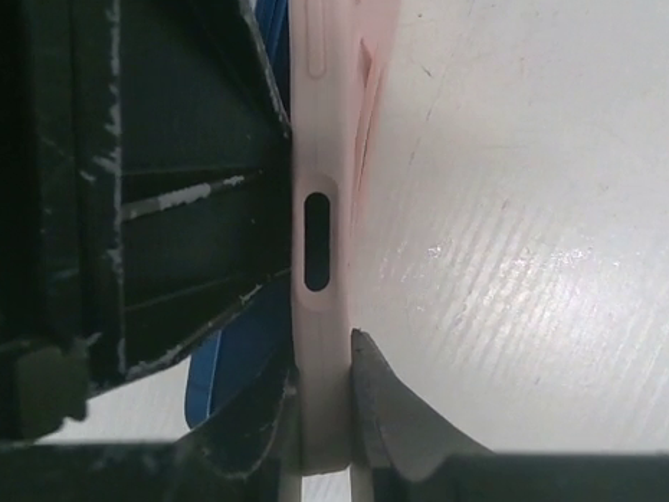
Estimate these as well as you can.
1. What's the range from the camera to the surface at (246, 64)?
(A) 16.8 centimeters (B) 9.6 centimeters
(B)
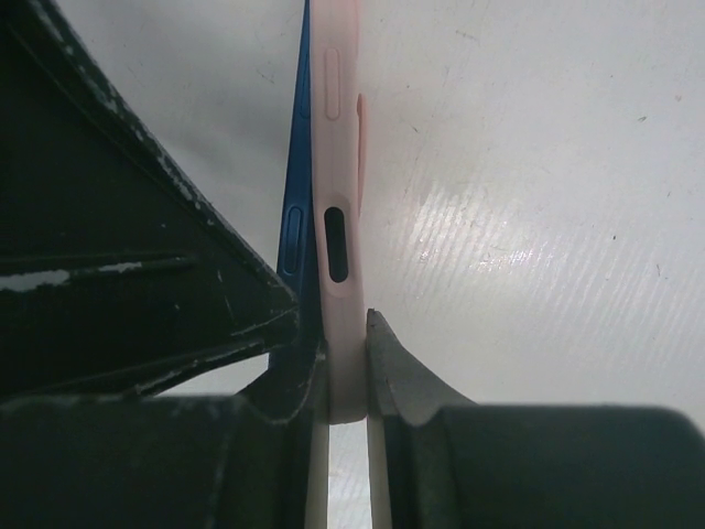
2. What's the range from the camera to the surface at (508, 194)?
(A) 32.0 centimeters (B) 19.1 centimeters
(B)
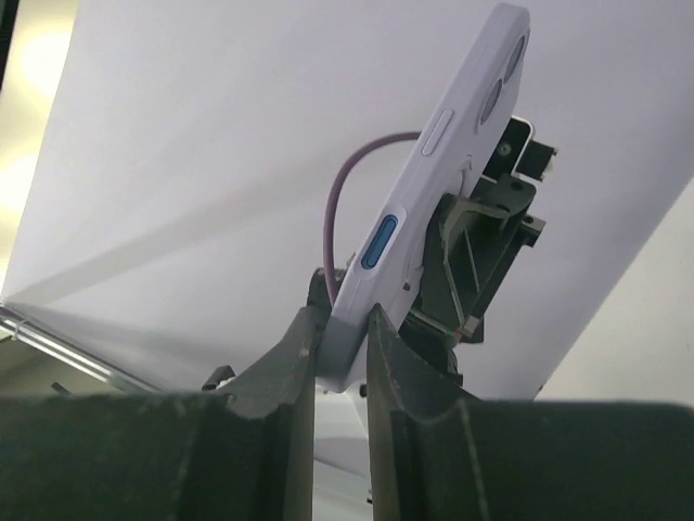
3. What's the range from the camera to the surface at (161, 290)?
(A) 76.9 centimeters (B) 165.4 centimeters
(A)
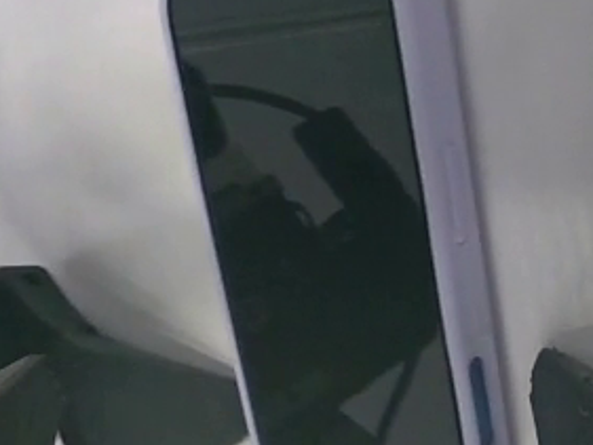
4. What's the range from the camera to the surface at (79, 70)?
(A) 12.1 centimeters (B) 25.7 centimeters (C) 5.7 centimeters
(B)
